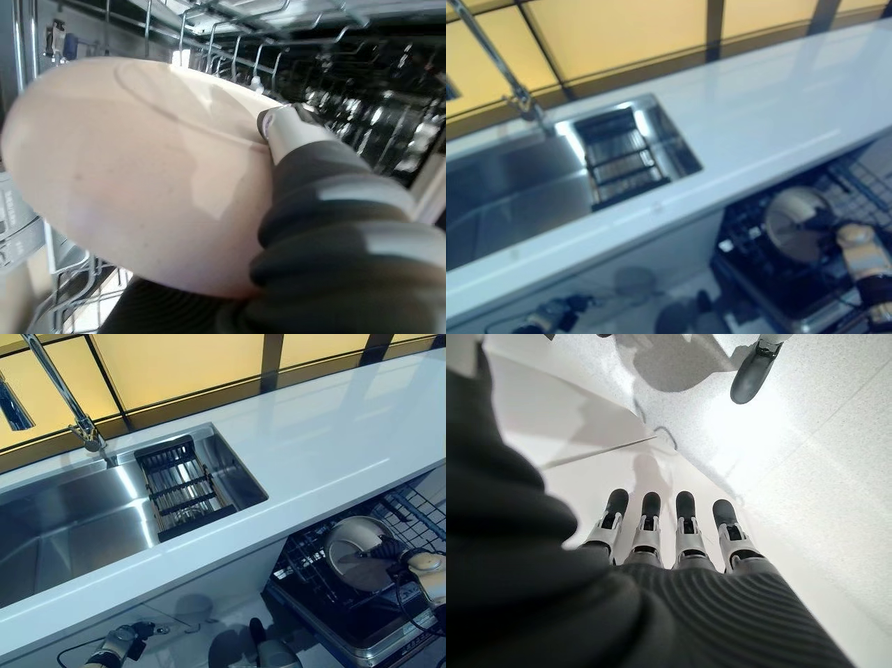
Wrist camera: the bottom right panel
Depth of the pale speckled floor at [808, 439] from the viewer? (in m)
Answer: 0.508 m
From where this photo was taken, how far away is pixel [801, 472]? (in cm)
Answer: 53.8 cm
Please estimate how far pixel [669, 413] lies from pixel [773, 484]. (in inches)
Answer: 13.4 in
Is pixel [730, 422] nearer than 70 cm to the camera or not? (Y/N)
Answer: Y
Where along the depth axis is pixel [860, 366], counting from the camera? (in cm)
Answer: 43.2 cm
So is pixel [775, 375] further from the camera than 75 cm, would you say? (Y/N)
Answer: N
